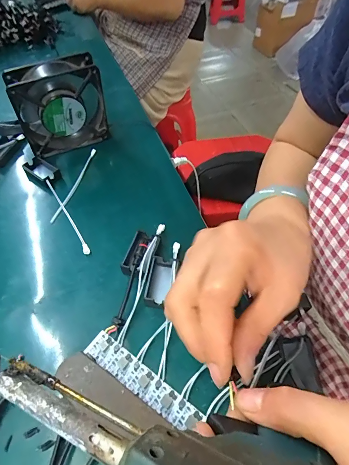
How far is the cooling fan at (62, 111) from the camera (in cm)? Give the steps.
Opposite edges: (7, 95), (100, 72)
True size: about 13.6 cm
Size in the image = sqrt((100 - 7)^2 + (95 - 72)^2) = 96 px
Focal length: about 300 px
Depth = focal length * true size / size in the image = 300 * 13.6 / 96 = 42.5 cm
